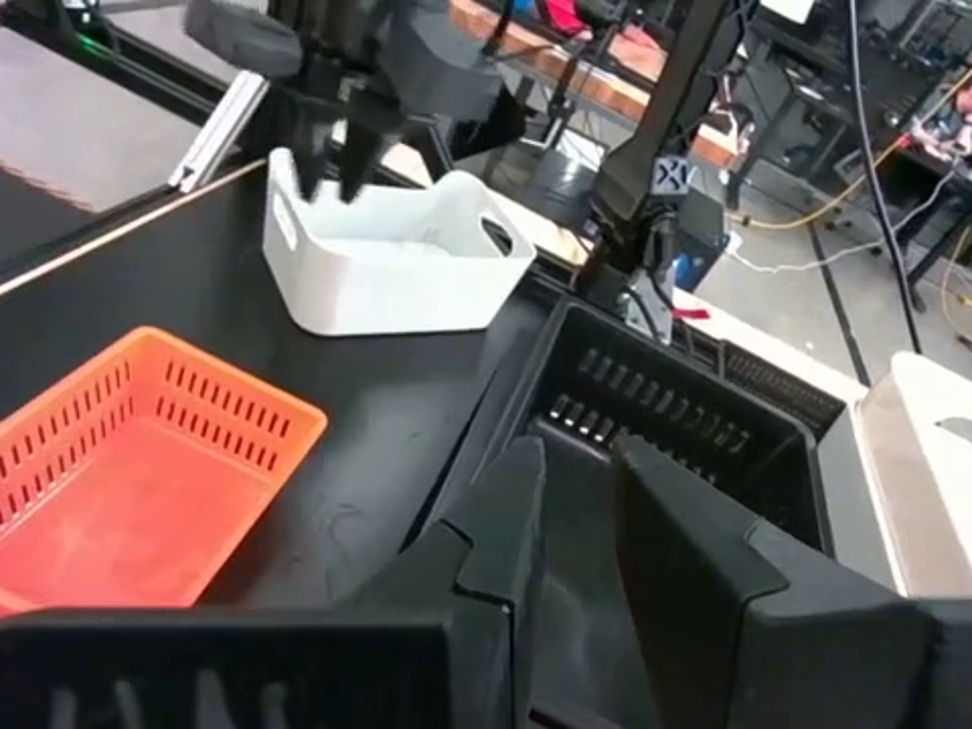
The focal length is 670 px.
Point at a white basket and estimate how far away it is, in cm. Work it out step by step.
Location: (387, 264)
Edge pixels: (264, 237), (525, 270)
Size in the image = √((525 - 264)² + (270 - 237)²) = 263 px
True size ≈ 20.0 cm
Distance from the camera = focal length × true size / size in the image = 670 × 20.0 / 263 = 51.0 cm
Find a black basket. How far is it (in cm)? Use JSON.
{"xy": [608, 385], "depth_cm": 26.6}
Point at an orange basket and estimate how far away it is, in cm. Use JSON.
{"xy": [92, 509], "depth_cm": 32.4}
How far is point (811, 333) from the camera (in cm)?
289.5
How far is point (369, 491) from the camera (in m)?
0.41
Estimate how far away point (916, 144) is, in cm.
348.1
